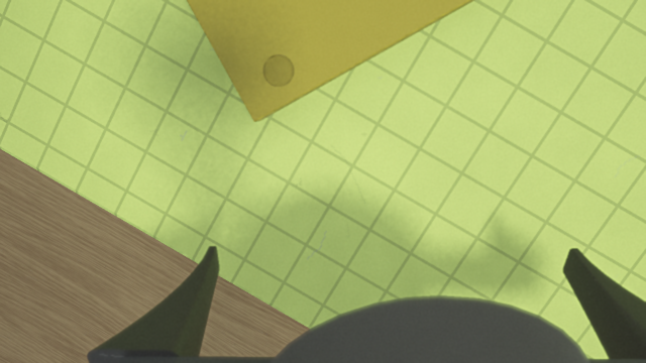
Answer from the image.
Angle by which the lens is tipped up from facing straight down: 11 degrees
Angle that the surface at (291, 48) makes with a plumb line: 90 degrees
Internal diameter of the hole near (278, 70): 1.2 centimeters
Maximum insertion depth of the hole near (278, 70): 0.4 centimeters
